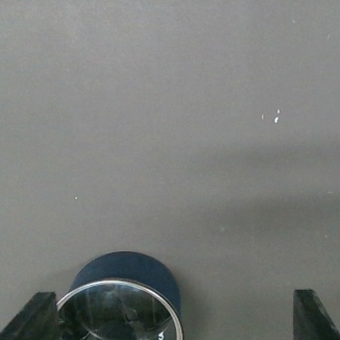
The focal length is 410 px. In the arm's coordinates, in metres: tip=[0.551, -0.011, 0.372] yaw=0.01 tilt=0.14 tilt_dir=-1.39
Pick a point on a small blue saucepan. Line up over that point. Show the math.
Small blue saucepan: pixel (121, 316)
Spot straight below the gripper: (187, 147)
Gap right in the picture ≈ -0.093 m
Gap up in the picture ≈ -0.214 m
Picture right, in the arm's axes = (cos(yaw), sin(yaw)) = (cos(0.01), sin(0.01)) = (1.000, 0.010)
Picture up, in the arm's axes = (-sin(yaw), cos(yaw)) = (-0.010, 1.000)
Move = gap right * picture right + gap up * picture up = -0.093 * (1.000, 0.010) + (-0.214) * (-0.010, 1.000) = (-0.091, -0.215) m
Target = tip + move = (0.551, -0.011) + (-0.091, -0.215) = (0.460, -0.226) m
Distance to move = sqrt((-0.091)^2 + (-0.215)^2) = 0.233 m
Already lined up (within 0.02 m)? 0.233 >= 0.02, so no
